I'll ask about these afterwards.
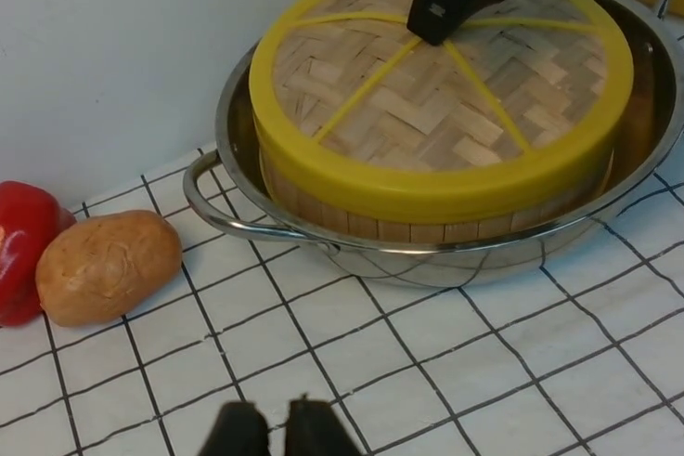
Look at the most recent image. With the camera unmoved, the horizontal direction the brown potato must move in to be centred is right.
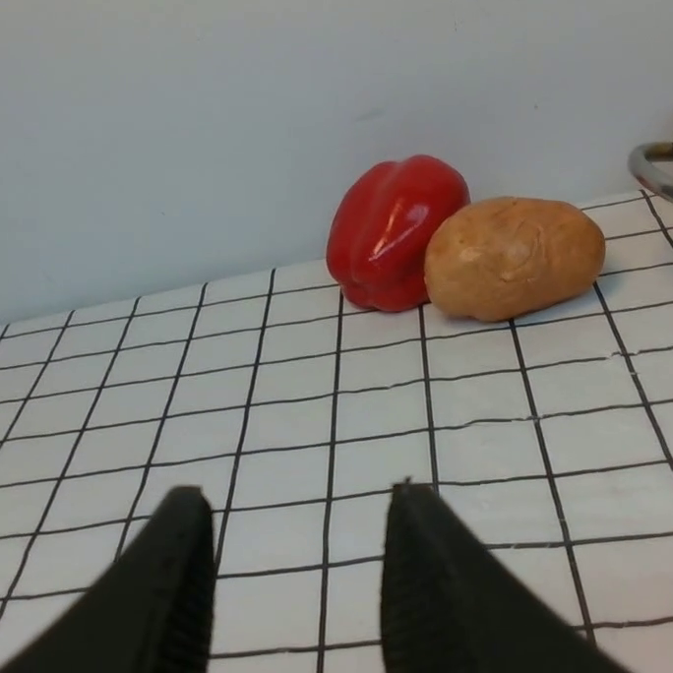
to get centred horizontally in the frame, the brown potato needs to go left.
